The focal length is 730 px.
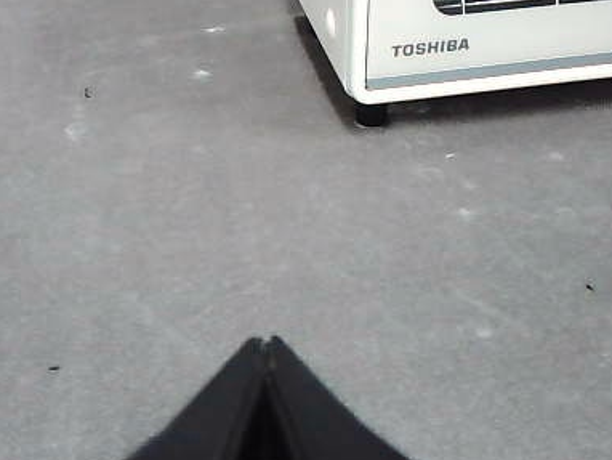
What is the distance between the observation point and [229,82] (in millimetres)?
468

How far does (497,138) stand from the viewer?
40.6 centimetres

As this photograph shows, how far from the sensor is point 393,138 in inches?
16.05

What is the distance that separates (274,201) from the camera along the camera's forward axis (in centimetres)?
36.1

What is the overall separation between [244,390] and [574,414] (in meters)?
0.185

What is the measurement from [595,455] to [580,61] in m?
0.228

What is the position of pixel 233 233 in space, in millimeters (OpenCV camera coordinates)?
(-34, 2, 340)

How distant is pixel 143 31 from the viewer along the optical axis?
54.0 centimetres

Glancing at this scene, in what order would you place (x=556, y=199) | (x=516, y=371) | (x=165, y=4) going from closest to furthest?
(x=516, y=371)
(x=556, y=199)
(x=165, y=4)

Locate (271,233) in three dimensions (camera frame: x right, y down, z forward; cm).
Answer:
(-1.6, 0.1, 33.9)

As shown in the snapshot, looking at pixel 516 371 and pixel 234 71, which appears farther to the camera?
pixel 234 71

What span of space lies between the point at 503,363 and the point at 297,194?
0.446 feet

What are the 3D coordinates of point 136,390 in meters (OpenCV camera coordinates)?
(-0.062, 0.059, 0.264)

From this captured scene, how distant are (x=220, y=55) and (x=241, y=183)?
0.164m

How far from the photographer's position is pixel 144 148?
0.403 m

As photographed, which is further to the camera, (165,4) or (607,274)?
(165,4)

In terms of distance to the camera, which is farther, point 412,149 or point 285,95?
point 285,95

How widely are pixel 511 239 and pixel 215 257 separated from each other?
5.27 inches

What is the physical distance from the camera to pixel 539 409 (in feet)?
0.847

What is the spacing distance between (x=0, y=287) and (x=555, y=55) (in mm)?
299

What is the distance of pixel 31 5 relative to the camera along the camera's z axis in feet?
1.923

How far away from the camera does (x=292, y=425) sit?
0.096 metres

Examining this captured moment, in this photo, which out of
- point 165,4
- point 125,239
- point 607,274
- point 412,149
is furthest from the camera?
point 165,4
